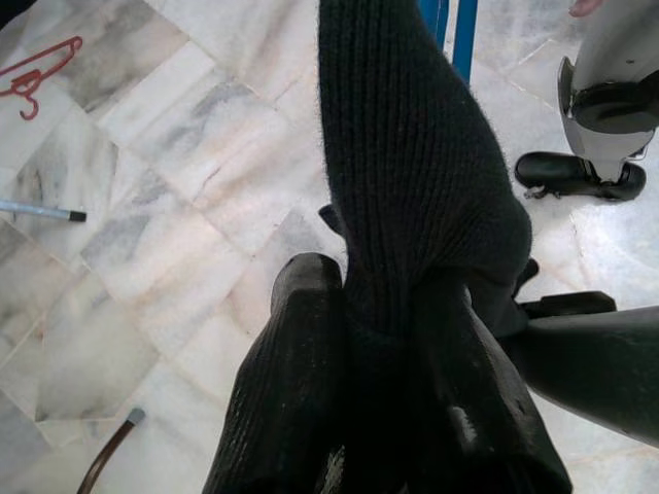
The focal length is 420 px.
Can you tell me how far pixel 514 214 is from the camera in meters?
0.091

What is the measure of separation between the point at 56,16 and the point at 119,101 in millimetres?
361

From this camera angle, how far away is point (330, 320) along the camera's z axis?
0.213 feet

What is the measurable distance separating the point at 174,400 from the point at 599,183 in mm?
836

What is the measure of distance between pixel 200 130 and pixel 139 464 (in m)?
0.687

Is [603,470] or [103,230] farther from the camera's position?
[103,230]

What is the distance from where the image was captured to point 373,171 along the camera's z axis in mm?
63

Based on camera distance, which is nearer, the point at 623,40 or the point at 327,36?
the point at 327,36

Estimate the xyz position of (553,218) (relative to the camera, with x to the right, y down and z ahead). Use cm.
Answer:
(36.9, -4.6, 68.7)

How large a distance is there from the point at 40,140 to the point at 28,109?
4.16 inches

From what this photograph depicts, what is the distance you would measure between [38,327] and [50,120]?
50.6 cm

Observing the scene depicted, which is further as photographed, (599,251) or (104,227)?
(104,227)

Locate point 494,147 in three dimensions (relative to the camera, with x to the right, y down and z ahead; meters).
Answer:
(0.030, -0.018, 0.076)

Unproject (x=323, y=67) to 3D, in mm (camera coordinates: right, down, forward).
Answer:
(-1, -27, 62)

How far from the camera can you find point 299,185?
2.665 ft

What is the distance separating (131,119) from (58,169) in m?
0.222

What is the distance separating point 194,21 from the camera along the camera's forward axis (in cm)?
95.9

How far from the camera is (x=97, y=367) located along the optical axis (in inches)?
33.65

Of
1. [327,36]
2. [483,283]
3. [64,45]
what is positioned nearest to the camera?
[327,36]

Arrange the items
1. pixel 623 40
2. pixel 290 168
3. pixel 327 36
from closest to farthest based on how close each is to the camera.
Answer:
1. pixel 327 36
2. pixel 623 40
3. pixel 290 168

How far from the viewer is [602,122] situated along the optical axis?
14.92 inches

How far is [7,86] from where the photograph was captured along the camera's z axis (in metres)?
1.081

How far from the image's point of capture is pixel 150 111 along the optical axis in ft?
3.087
